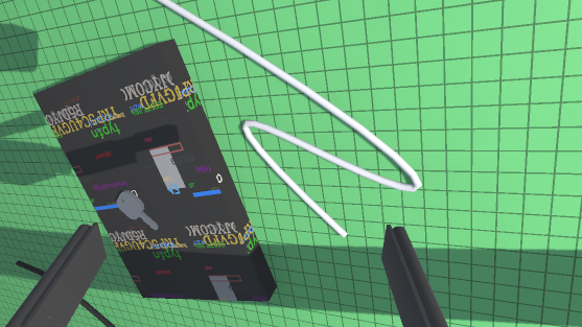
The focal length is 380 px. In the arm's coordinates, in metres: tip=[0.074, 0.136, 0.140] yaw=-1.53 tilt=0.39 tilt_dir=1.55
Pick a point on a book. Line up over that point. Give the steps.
Book: pixel (168, 168)
Where the gripper would land: (359, 88)
Error right in the image ≈ -0.138 m
Error up in the image ≈ -0.078 m
Image right, in the arm's axes = (cos(yaw), sin(yaw)) = (cos(-1.53), sin(-1.53)) = (0.041, -0.999)
Image up, in the arm's axes = (-sin(yaw), cos(yaw)) = (0.999, 0.041)
Move = error right × image right + error up × image up = -0.138 × (0.041, -0.999) + (-0.078) × (0.999, 0.041) = (-0.084, 0.135) m
Goal = tip + move = (0.074, 0.136) + (-0.084, 0.135) = (-0.010, 0.271) m
Distance to move = √((-0.084)² + 0.135²) = 0.159 m
Lined up to begin with (within 0.02 m)? 0.159 ≥ 0.02, so no
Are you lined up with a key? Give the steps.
Key: pixel (134, 208)
Where the gripper would land: (359, 88)
Error right in the image ≈ -0.177 m
Error up in the image ≈ -0.125 m
Image right, in the arm's axes = (cos(yaw), sin(yaw)) = (cos(-1.53), sin(-1.53)) = (0.041, -0.999)
Image up, in the arm's axes = (-sin(yaw), cos(yaw)) = (0.999, 0.041)
Move = error right × image right + error up × image up = -0.177 × (0.041, -0.999) + (-0.125) × (0.999, 0.041) = (-0.132, 0.172) m
Goal = tip + move = (0.074, 0.136) + (-0.132, 0.172) = (-0.058, 0.308) m
Distance to move = √((-0.132)² + 0.172²) = 0.217 m
Lined up (within 0.02 m)? 0.217 ≥ 0.02, so no
